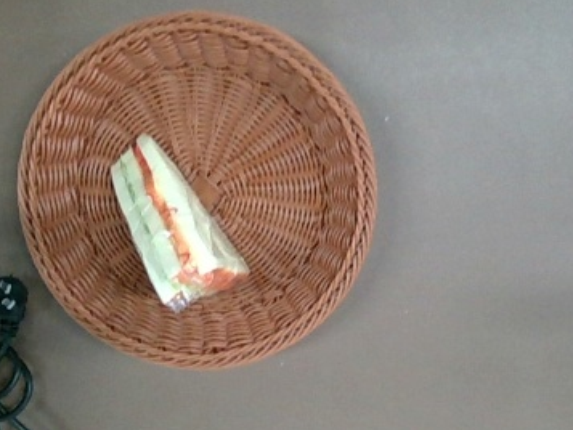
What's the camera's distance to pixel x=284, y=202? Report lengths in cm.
55.2 cm
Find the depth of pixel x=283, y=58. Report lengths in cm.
49.6 cm
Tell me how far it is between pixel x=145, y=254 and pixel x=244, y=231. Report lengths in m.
0.112 m
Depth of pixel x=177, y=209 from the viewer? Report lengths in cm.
47.8 cm
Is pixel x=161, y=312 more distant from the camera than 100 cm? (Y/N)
N
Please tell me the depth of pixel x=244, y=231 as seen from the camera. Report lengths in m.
0.554 m
